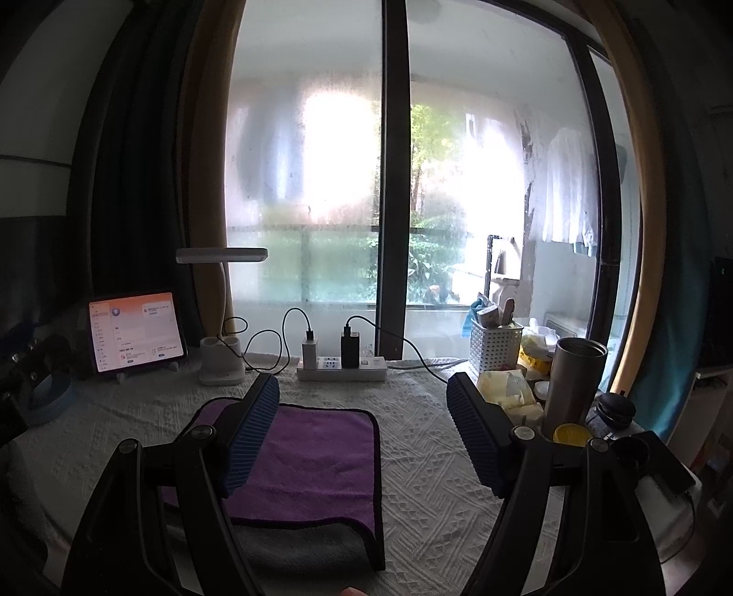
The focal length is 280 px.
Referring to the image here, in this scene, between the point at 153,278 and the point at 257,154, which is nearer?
the point at 153,278

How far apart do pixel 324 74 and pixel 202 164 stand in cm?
45.6

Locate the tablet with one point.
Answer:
(136, 333)

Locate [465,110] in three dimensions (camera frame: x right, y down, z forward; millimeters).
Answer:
(301, -559, 658)

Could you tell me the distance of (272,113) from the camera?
0.65 meters

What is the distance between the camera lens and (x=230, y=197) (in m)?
0.69

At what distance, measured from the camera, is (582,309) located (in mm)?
867

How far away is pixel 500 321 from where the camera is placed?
0.56 meters

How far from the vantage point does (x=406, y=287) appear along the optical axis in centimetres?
73.9

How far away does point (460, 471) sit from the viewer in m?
0.31

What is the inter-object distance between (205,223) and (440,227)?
597mm

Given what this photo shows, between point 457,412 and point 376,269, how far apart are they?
67.8cm

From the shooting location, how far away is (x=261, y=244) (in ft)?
2.40

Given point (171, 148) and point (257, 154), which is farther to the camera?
point (257, 154)

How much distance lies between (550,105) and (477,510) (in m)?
1.16

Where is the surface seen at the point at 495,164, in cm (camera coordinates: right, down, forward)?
(39.1, -40.0, 70.3)

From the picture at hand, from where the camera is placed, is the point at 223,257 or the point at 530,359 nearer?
the point at 223,257

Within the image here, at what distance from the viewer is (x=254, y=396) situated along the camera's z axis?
3.63 inches
